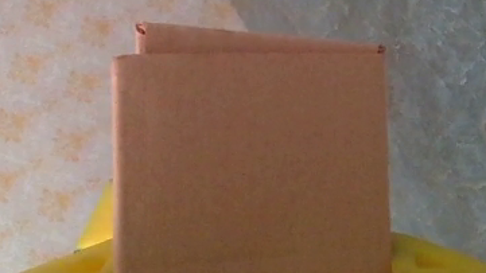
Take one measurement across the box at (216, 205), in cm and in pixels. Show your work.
Real size ~ 3.9 cm
Opposite edges: (115, 205), (388, 205)
Apparent size = 388 - 115 = 273 px
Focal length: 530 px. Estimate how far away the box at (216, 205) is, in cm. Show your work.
Distance = focal length * real size / apparent size = 530 * 3.9 / 273 = 7.6 cm
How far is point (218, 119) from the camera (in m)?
0.075
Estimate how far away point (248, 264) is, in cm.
7.3
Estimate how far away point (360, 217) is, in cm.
7.6
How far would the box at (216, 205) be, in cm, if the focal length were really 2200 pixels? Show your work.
Distance = focal length * real size / apparent size = 2200 * 3.9 / 273 = 31.4 cm
